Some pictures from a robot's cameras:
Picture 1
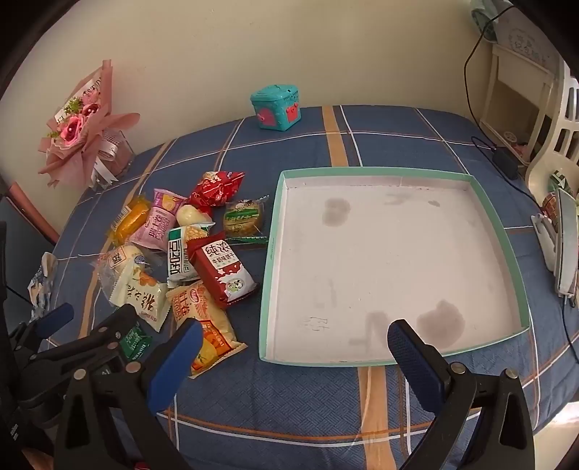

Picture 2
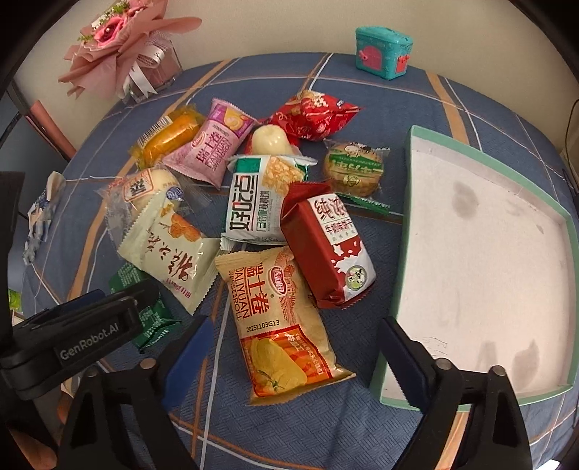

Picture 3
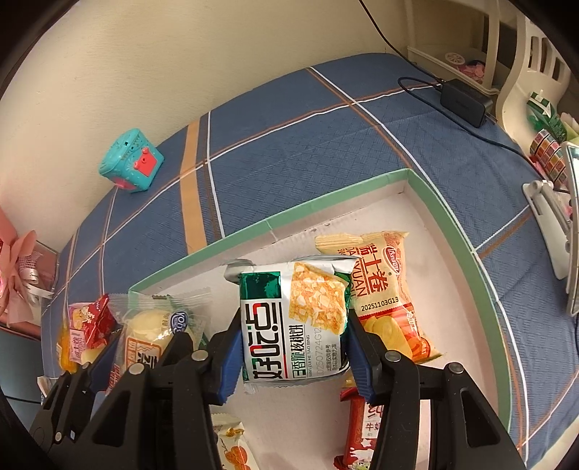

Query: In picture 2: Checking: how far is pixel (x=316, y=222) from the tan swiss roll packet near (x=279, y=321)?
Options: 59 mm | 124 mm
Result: 59 mm
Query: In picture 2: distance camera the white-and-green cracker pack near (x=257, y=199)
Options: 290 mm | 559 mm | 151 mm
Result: 151 mm
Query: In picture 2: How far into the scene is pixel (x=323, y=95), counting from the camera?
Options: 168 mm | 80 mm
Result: 168 mm
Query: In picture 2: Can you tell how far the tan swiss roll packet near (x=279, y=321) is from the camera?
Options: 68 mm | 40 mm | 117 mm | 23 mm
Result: 117 mm
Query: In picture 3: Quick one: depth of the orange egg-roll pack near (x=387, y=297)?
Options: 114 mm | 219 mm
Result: 114 mm
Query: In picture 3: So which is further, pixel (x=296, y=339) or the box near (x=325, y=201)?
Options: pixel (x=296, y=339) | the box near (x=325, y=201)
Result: the box near (x=325, y=201)
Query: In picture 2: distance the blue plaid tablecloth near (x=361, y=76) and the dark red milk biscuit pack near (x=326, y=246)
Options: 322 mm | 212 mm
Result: 322 mm
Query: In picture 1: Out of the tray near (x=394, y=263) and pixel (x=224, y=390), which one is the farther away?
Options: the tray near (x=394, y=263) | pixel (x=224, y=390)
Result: the tray near (x=394, y=263)
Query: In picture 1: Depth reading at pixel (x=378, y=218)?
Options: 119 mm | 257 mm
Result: 257 mm
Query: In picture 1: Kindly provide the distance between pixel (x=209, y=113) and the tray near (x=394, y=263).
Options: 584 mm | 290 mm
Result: 584 mm
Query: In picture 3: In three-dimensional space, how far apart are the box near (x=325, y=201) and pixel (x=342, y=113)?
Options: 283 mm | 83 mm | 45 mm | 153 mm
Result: 153 mm
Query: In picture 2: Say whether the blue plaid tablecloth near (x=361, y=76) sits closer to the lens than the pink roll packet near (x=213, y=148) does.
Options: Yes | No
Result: No
